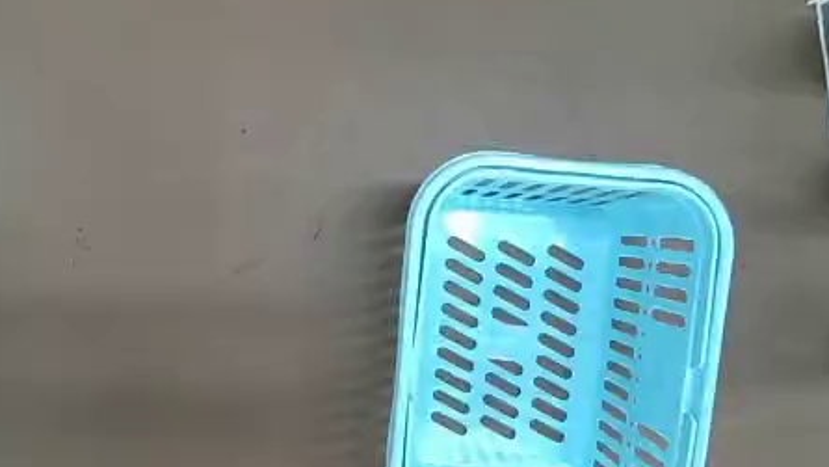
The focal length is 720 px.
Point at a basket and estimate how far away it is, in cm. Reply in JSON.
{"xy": [567, 283], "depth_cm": 57.4}
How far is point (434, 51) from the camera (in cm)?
57.3
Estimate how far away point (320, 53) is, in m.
0.572
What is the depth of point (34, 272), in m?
0.585
